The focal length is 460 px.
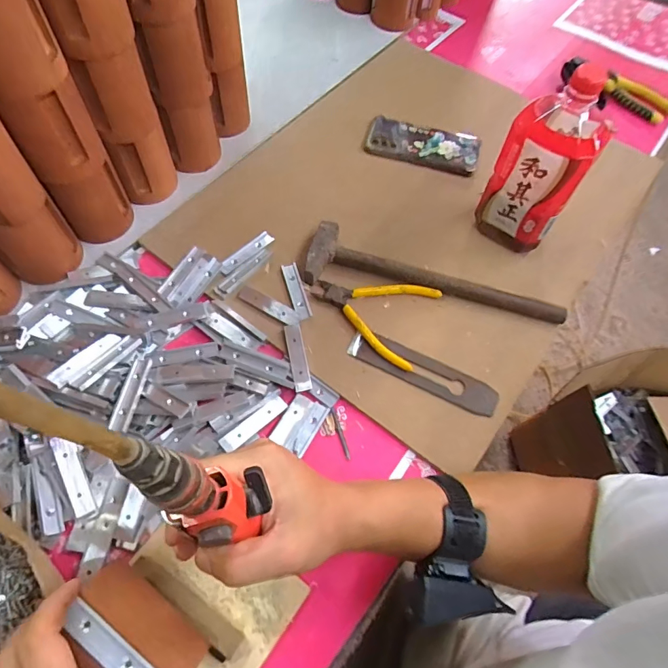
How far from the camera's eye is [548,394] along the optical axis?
117.6 centimetres

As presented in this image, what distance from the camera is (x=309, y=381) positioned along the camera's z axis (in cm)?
49.9

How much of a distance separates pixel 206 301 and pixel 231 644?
338mm

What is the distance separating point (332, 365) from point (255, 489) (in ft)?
0.80

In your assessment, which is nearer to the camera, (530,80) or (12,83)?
(12,83)

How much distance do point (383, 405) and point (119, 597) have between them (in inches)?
11.23

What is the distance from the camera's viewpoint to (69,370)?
453 millimetres

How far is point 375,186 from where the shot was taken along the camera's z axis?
0.63 m

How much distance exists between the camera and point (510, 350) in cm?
52.4

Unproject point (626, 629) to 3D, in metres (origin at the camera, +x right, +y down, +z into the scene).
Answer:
(0.171, 0.173, 0.268)

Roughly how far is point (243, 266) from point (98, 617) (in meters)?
0.37

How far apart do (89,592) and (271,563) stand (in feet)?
0.48

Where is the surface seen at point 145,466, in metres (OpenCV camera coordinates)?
(-0.079, 0.055, 0.192)

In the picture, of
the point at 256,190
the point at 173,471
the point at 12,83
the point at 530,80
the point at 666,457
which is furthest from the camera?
the point at 666,457

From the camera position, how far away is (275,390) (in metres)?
0.49

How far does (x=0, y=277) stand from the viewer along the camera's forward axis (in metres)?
0.49

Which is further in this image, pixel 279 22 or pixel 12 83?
pixel 279 22

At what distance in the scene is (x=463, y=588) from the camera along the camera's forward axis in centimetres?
34.9

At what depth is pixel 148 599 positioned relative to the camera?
1.122 ft

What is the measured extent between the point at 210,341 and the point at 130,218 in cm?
20.6

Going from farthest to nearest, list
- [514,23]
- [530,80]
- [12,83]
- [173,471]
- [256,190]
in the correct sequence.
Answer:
1. [514,23]
2. [530,80]
3. [256,190]
4. [12,83]
5. [173,471]

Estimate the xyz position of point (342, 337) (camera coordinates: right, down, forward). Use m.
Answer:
(0.010, 0.004, 0.526)

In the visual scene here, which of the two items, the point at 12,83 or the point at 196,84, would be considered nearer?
the point at 12,83
